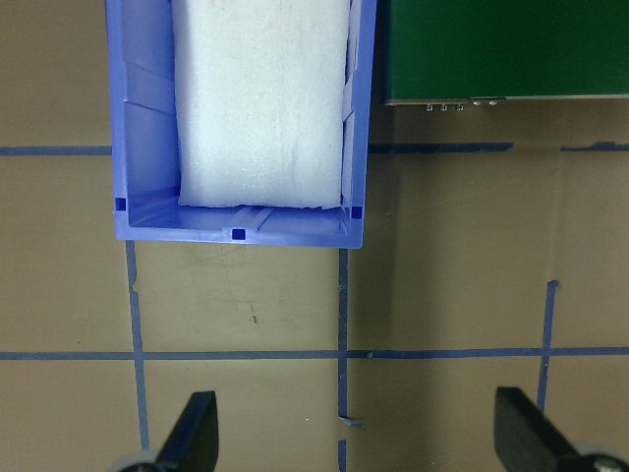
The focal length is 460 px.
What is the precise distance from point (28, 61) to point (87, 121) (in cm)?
8.4

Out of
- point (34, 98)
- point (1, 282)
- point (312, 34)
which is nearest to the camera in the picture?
point (312, 34)

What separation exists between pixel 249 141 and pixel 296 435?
357 millimetres

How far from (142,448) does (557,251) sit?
55.0 cm

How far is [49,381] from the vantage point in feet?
1.789

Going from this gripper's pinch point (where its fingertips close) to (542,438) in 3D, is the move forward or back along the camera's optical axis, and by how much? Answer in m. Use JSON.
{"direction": "back", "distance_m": 0.046}

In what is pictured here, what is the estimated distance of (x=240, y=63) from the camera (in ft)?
1.463

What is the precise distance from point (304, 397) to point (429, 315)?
0.593 ft

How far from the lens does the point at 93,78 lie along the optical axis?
48.2 cm

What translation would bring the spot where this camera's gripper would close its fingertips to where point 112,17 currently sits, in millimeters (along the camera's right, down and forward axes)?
(-167, -224, 183)

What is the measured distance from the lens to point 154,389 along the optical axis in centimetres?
54.8

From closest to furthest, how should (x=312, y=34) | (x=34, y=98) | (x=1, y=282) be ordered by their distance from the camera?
(x=312, y=34) → (x=34, y=98) → (x=1, y=282)

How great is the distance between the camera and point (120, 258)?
1.698 feet

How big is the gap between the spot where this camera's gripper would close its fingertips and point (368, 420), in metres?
0.432

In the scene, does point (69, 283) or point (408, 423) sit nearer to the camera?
point (69, 283)

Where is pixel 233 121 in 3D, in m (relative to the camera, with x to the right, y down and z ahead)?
(-0.084, -0.116, 0.455)

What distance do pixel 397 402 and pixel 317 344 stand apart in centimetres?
12.2

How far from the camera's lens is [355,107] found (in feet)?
1.168

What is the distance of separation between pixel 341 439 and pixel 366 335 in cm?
13.8

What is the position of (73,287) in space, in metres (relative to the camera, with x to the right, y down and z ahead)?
(-0.281, 0.057, 0.524)

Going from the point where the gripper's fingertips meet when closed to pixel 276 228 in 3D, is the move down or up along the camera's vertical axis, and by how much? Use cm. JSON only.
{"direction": "up", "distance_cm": 6.5}

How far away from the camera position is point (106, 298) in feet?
1.727

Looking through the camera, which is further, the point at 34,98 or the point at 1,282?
the point at 1,282

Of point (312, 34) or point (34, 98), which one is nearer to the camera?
point (312, 34)

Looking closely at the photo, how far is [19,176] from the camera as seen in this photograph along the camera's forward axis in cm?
50.0

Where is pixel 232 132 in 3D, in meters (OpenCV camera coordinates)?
(-0.085, -0.106, 0.457)

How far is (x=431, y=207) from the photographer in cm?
50.8
